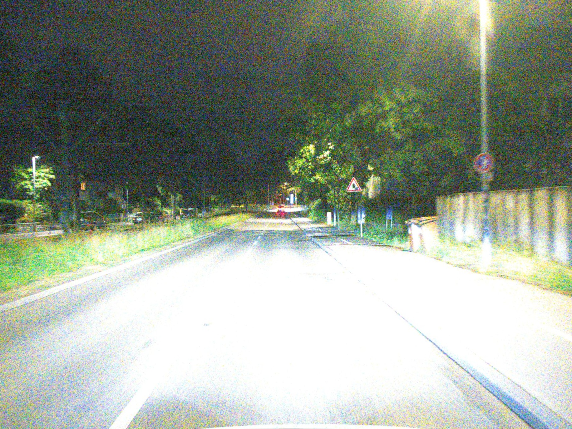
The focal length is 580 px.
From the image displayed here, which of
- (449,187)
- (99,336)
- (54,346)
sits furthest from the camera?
(449,187)

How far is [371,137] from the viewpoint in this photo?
83.1 ft

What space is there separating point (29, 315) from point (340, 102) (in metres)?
18.3

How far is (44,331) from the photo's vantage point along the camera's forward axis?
7.31 meters

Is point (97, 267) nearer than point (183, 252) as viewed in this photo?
Yes

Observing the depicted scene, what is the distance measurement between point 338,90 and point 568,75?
405 inches

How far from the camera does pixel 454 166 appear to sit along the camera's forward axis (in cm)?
2418

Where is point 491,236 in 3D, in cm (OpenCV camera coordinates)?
(557, 56, 1562)

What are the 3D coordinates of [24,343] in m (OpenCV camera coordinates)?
(-3.06, 1.44, 6.79)

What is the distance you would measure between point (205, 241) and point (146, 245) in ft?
31.1

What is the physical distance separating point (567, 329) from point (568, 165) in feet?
71.4

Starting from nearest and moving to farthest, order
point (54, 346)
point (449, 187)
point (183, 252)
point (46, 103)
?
1. point (54, 346)
2. point (183, 252)
3. point (449, 187)
4. point (46, 103)

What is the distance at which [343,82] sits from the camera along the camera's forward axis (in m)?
25.3

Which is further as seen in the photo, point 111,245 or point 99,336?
point 111,245

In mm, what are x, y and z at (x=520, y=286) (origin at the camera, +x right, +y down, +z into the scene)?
(4252, 1244, 10436)

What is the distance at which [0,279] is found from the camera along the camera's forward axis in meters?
10.2

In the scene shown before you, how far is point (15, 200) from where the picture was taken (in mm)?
56614

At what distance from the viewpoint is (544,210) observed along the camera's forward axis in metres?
11.8

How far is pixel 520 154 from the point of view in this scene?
2282cm

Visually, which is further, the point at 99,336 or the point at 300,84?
the point at 300,84

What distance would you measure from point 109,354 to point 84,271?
7700 millimetres

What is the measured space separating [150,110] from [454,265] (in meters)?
55.4

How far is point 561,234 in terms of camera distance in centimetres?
1125
